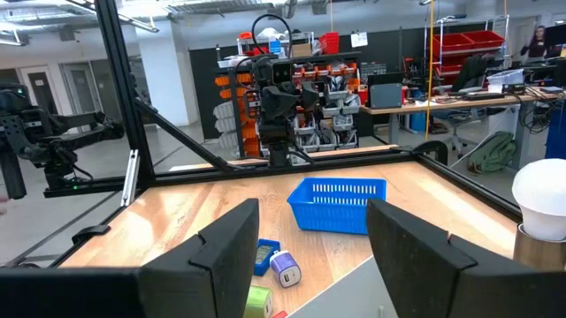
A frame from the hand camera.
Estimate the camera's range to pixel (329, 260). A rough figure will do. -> 392mm
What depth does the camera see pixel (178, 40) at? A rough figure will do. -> 4445mm
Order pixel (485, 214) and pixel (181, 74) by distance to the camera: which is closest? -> Pixel (485, 214)
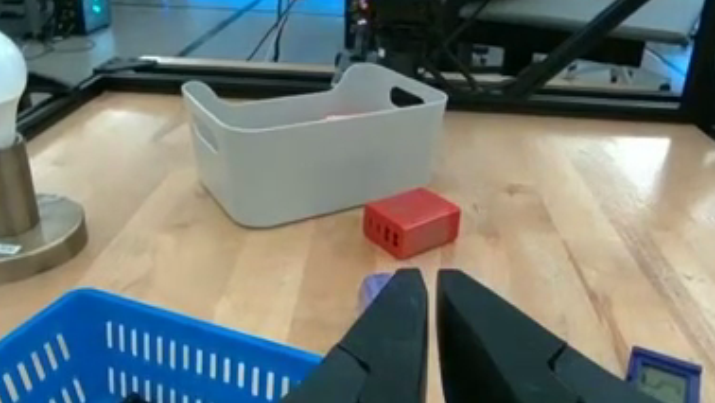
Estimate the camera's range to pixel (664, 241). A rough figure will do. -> 508mm
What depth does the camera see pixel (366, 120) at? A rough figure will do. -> 496mm
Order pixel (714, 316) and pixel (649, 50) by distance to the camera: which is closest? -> Pixel (714, 316)
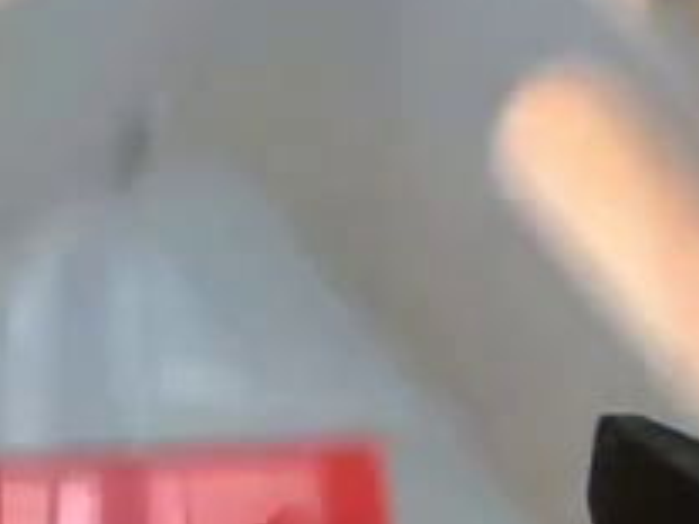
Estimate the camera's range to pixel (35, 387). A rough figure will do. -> 174mm
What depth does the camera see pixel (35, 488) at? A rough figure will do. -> 144mm
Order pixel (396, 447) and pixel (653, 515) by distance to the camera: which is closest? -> Pixel (653, 515)
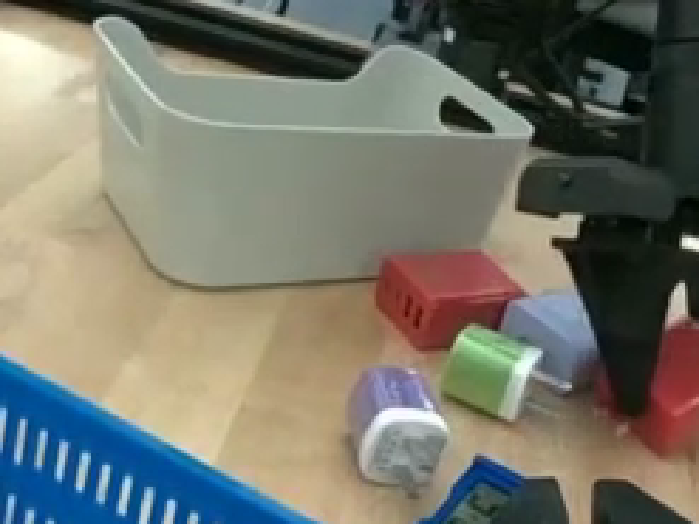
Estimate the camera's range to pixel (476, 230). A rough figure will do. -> 535mm
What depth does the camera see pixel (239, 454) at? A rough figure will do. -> 362mm
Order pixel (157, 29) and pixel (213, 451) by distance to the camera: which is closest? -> Pixel (213, 451)
